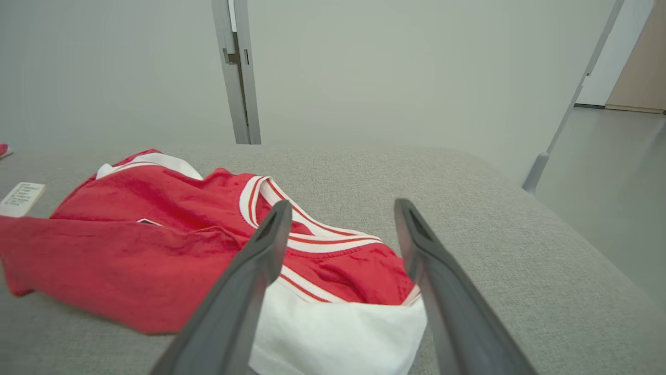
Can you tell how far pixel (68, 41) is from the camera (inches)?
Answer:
24.3in.
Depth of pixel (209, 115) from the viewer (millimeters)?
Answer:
740mm.
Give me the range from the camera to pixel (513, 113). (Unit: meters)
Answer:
0.786m.
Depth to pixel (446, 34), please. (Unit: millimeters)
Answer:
667mm.
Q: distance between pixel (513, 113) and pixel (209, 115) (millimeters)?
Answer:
922mm.
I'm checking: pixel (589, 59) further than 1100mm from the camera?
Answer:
No.
